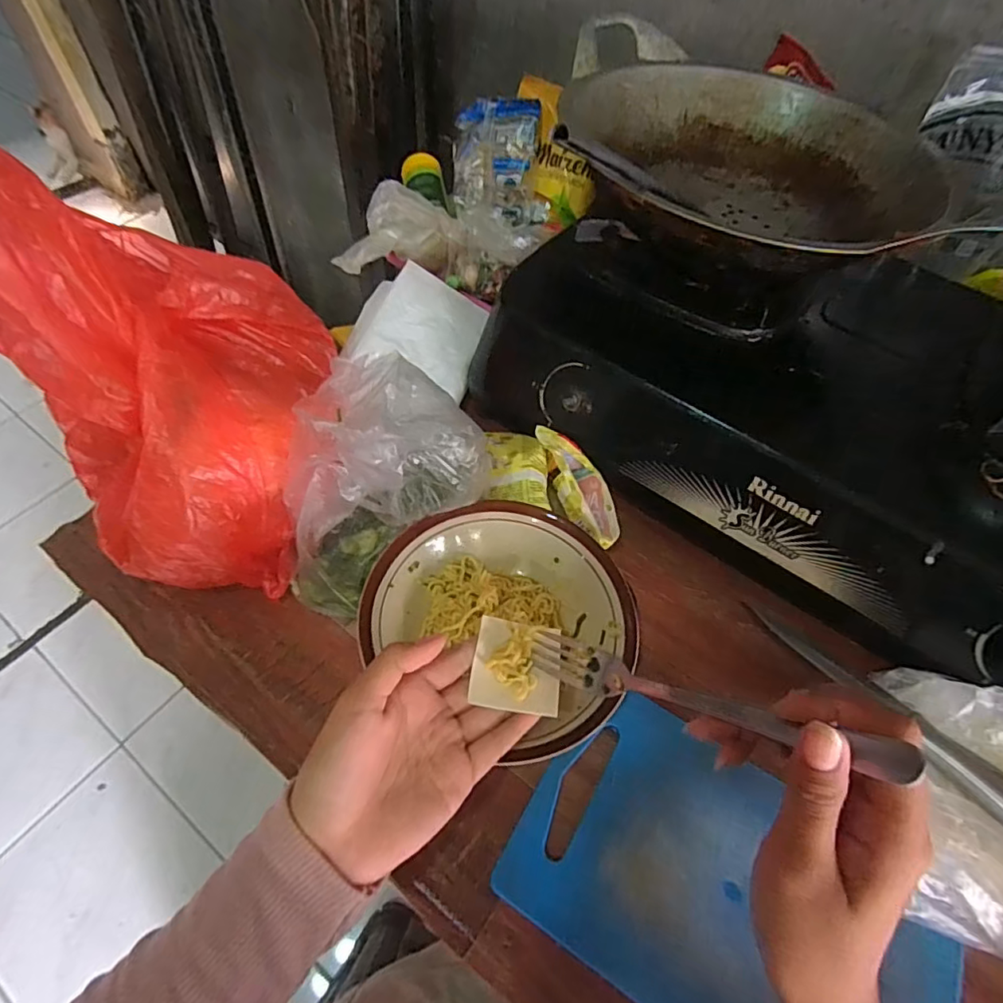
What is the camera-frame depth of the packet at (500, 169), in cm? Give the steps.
Edges: (510, 98), (510, 225)
True size across the view ≈ 13.5 cm
Size in pixels = 225 - 98 = 127 px
Focal length ≈ 550 px
Depth = focal length · true size / size in pixels = 550 · 13.5 / 127 = 58.5 cm
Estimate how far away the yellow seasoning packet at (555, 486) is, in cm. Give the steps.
Edges: (491, 450), (615, 507)
True size across the view ≈ 11.3 cm
Size in pixels = √((615 - 491)² + (507 - 450)²) = 136 px
Depth = focal length · true size / size in pixels = 550 · 11.3 / 136 = 45.7 cm
